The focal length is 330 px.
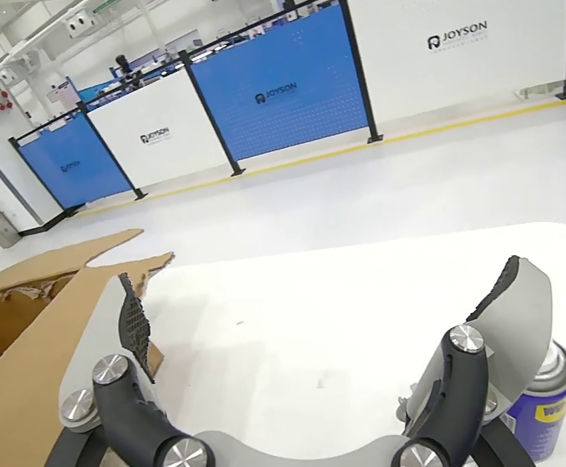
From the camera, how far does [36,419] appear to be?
208mm

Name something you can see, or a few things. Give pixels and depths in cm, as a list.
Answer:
- spray can (548, 400): 16.0 cm

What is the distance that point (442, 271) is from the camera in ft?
1.26

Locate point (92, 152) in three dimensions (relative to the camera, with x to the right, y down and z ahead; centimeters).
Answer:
(-207.8, -86.6, 375.7)

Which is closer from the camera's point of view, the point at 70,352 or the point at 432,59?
the point at 70,352

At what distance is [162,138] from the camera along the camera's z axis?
341.4 cm

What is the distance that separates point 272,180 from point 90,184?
2.46m

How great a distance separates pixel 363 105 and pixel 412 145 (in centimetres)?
55.8

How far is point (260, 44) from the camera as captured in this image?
263.1 centimetres

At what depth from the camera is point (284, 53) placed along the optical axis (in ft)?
8.55

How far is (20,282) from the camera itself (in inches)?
16.30

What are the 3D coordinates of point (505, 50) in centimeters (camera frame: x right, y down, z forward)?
(152.4, -127.9, 208.6)

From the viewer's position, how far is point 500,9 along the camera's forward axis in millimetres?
1980

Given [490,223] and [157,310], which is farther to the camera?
[490,223]

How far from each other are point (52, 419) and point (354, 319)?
28.4 centimetres

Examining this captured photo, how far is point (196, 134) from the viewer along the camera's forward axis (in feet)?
10.71

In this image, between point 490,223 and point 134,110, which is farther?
point 134,110

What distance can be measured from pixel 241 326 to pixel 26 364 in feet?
0.77
